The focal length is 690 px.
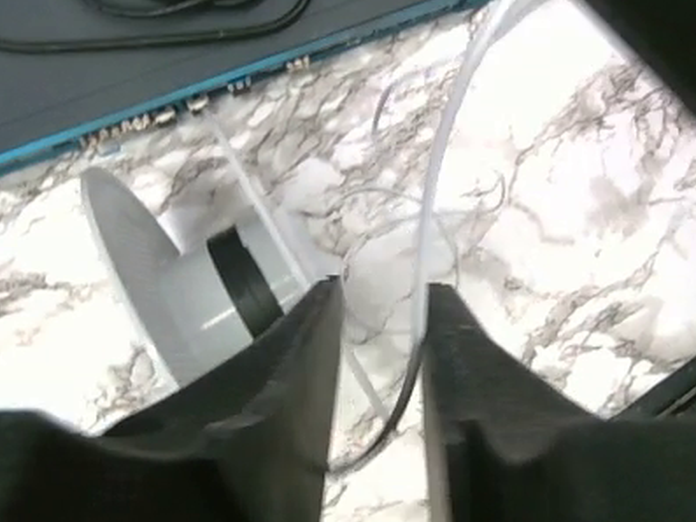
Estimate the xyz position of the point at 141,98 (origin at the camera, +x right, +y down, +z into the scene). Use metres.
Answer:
(-0.125, -0.099, 0.424)

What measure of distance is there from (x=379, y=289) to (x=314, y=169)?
0.10 metres

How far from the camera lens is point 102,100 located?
16.63 inches

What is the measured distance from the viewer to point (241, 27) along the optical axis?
0.42m

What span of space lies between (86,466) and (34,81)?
434 millimetres

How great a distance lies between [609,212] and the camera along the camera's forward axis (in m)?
0.49

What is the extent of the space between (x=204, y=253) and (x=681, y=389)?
1.201 ft

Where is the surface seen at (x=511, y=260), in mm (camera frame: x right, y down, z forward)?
(117, -1, 486)

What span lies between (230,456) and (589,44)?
50.1 cm

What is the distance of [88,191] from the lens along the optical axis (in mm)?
310

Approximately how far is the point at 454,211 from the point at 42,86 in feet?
0.90

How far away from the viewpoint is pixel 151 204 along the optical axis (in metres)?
0.47

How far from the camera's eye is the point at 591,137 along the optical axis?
1.605 feet

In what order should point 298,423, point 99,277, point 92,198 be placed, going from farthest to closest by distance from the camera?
point 99,277, point 92,198, point 298,423

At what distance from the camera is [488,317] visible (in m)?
0.48

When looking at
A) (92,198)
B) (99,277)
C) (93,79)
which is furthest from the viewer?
(99,277)

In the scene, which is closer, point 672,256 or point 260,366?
point 260,366

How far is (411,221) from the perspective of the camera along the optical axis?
480mm

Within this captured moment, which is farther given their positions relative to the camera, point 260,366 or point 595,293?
point 595,293

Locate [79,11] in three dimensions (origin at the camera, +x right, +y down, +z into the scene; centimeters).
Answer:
(-16.1, -15.1, 42.0)

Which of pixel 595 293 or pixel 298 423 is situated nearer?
pixel 298 423

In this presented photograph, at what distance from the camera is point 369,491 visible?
0.48 m

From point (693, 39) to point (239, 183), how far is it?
37.7 cm
